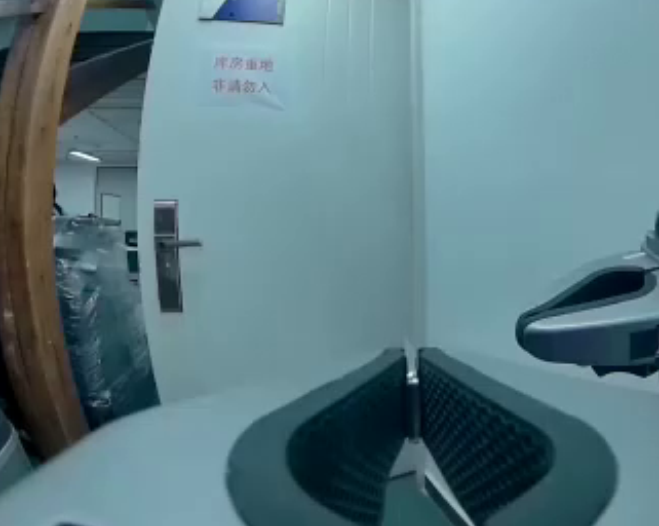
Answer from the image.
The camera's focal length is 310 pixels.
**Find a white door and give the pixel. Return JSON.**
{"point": [290, 190]}

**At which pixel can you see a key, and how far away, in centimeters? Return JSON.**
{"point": null, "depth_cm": null}

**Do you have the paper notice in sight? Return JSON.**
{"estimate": true}

